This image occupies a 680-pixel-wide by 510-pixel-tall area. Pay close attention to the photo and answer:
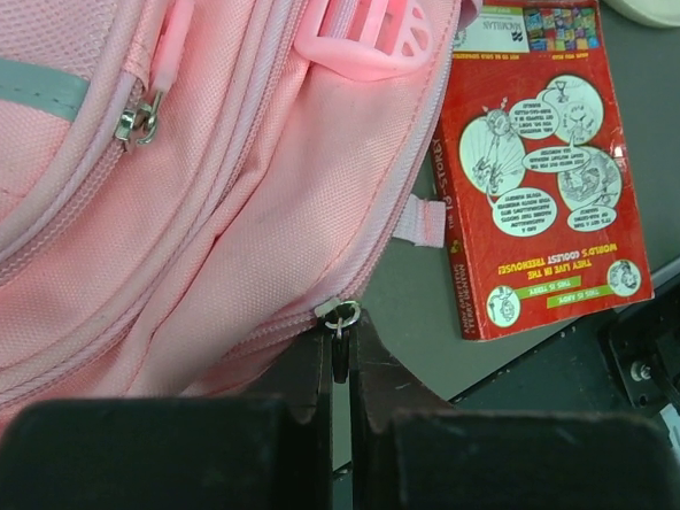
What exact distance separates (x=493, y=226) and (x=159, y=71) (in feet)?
0.627

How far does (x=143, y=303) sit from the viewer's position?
140 mm

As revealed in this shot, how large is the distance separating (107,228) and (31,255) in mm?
21

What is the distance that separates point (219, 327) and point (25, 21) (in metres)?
0.094

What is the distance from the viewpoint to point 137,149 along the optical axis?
0.137m

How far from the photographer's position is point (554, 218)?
270mm

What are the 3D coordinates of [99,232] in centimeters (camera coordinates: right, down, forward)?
(-7.3, -0.7, 13.5)

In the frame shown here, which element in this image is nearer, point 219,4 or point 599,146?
point 219,4

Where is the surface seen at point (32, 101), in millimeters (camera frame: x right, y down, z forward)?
(-80, -40, 116)

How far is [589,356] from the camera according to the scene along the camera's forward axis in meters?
0.294

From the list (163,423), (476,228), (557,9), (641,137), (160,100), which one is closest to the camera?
(163,423)

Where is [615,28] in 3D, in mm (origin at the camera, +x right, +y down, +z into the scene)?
(203, -168, 331)

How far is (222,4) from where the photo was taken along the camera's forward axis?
139mm

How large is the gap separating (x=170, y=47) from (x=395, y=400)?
0.119 meters

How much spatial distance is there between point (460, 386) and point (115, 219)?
20.2 centimetres

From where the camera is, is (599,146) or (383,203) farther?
(599,146)

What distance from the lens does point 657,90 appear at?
343mm

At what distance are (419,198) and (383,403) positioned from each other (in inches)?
7.73

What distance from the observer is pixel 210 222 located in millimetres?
143

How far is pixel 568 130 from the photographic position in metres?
0.281

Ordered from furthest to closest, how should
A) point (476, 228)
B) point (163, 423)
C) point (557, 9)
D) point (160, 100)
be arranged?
point (557, 9) > point (476, 228) > point (160, 100) > point (163, 423)

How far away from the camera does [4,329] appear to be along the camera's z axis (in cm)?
12.8

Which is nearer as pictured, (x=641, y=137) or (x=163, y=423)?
(x=163, y=423)
